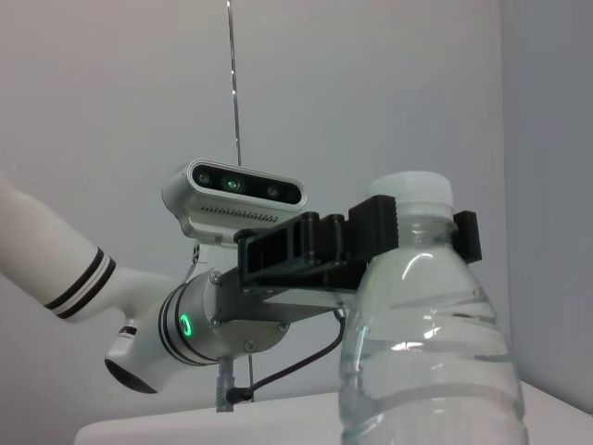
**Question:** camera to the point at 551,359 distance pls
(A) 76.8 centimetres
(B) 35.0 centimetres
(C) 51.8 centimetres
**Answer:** A

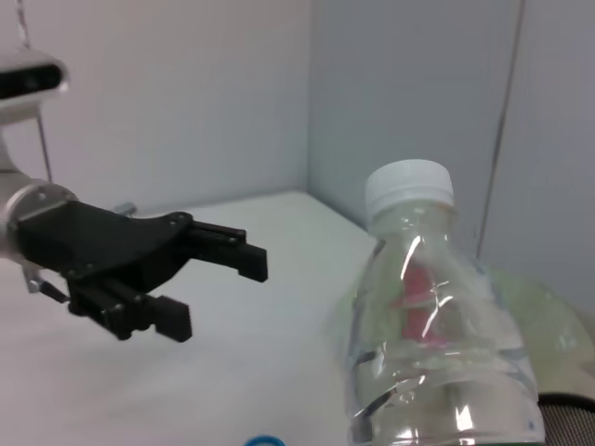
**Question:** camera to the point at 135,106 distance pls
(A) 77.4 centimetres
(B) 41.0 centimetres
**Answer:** A

